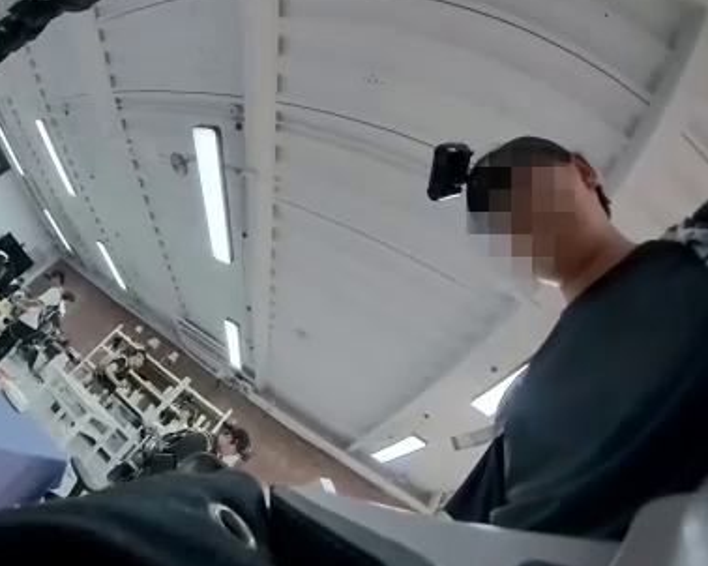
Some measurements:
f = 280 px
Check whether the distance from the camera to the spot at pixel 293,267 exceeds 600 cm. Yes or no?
no
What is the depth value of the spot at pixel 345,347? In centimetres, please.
around 315.5 cm
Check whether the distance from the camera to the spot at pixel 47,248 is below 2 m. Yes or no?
no
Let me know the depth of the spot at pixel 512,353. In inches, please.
around 85.7 in
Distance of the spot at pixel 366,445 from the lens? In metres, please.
around 4.056 m
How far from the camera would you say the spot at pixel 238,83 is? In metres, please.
around 1.756 m
